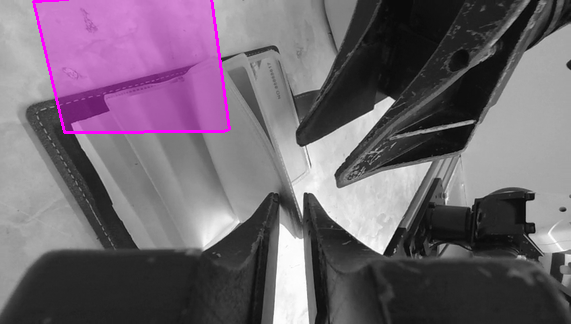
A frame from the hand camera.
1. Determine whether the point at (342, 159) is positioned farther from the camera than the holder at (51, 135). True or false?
true
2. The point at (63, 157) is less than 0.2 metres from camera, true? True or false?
true
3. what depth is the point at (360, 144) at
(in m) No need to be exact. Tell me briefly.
0.15 metres.
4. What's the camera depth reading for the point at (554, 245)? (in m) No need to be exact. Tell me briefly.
It's 0.35 metres away.
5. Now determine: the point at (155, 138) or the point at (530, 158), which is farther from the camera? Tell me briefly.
The point at (530, 158) is the farther one.
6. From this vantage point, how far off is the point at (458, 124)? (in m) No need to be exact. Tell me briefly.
0.15 metres.
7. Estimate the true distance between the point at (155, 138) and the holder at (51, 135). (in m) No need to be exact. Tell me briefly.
Around 0.04 metres.
